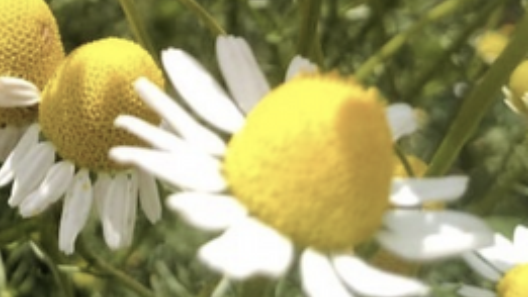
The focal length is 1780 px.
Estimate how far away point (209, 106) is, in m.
0.10
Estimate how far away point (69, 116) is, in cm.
10.8
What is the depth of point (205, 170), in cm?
9.0
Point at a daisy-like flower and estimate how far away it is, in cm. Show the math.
Position in the image: (298, 182)
Edge pixels: (140, 85), (464, 251)
Span in pixels = √((464 - 140)² + (251 - 85)²) = 364 px
Physical span ≈ 1.8 cm
Depth = focal length × physical span / span in pixels = 1780 × 1.8 / 364 = 8.8 cm
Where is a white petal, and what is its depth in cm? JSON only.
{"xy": [431, 233], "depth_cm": 8.7}
